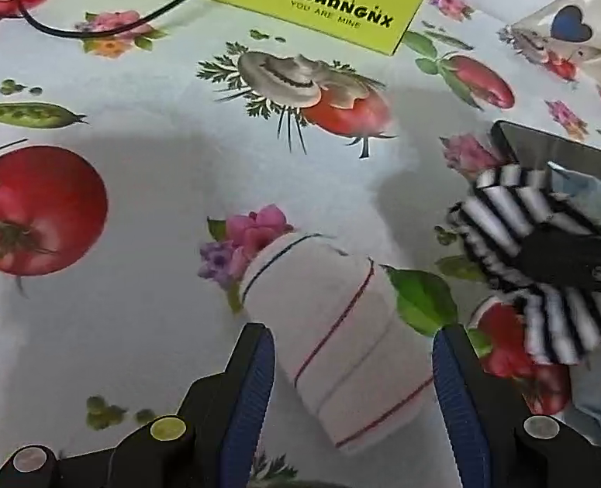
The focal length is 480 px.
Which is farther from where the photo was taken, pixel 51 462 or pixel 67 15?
pixel 67 15

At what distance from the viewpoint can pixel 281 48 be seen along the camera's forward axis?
0.975 ft

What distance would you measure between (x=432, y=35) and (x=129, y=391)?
1.242 feet

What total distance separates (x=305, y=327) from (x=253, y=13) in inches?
9.91

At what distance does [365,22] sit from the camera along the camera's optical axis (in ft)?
1.03

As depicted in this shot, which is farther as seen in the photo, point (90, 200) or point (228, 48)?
point (228, 48)

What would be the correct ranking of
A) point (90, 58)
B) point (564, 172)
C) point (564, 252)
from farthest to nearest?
point (564, 172) → point (90, 58) → point (564, 252)

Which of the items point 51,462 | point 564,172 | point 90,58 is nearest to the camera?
point 51,462

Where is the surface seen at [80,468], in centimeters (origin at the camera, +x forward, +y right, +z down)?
(7.6, -4.2, 4.2)

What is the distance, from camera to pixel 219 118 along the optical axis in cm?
24.2

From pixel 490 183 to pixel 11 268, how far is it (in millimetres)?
190

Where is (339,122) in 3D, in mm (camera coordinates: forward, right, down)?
(272, 22, -71)

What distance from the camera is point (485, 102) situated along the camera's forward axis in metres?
0.35

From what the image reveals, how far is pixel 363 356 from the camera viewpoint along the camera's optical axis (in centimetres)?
14.6

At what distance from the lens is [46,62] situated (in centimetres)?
22.5

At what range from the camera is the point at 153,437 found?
0.259ft

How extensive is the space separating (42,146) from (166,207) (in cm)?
7.0

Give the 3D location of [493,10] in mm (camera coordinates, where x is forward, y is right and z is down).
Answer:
(455, 212, -261)

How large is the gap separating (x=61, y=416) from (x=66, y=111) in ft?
0.48

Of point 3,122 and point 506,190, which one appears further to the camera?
point 3,122

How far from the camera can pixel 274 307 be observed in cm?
16.0

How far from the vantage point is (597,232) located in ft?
0.48

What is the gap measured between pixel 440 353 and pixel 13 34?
0.28 m
